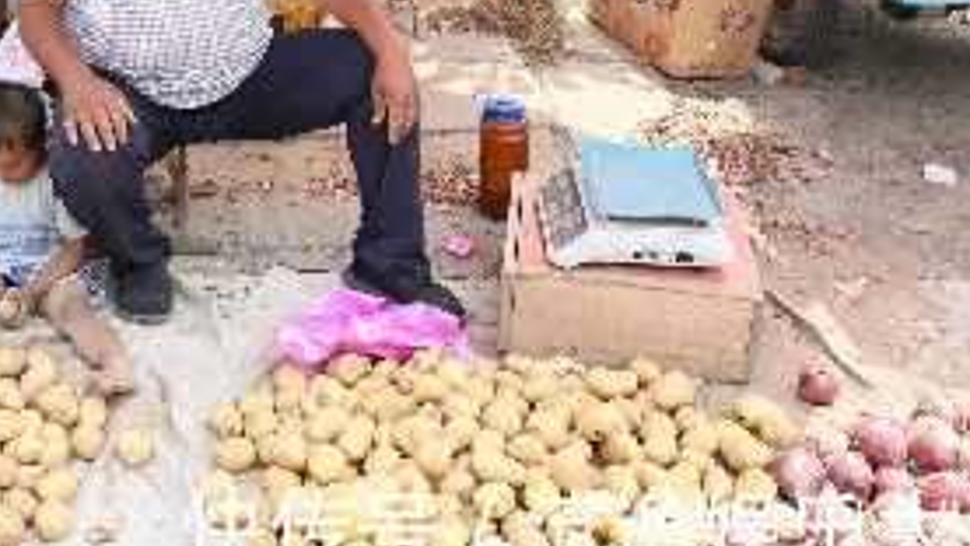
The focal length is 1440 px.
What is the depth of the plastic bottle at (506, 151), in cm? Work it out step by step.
Opposite edges: (505, 96), (502, 220)
Real size: about 38.8 cm
Size in the image = sqrt((505 - 502)^2 + (220 - 96)^2) = 124 px
Distance = focal length * real size / size in the image = 1440 * 38.8 / 124 = 450.6 cm
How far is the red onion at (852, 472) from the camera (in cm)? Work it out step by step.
Opposite edges: (857, 452), (857, 499)
Real size: about 10.3 cm
Size in the image = 499 - 452 = 47 px
Distance = focal length * real size / size in the image = 1440 * 10.3 / 47 = 315.6 cm
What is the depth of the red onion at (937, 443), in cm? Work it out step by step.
Opposite edges: (933, 417), (933, 471)
Real size: about 12.3 cm
Size in the image = 471 - 417 = 54 px
Distance = focal length * real size / size in the image = 1440 * 12.3 / 54 = 328.0 cm
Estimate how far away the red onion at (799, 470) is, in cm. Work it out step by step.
Opposite edges: (790, 446), (809, 497)
Real size: about 12.1 cm
Size in the image = sqrt((809 - 790)^2 + (497 - 446)^2) = 54 px
Distance = focal length * real size / size in the image = 1440 * 12.1 / 54 = 322.7 cm
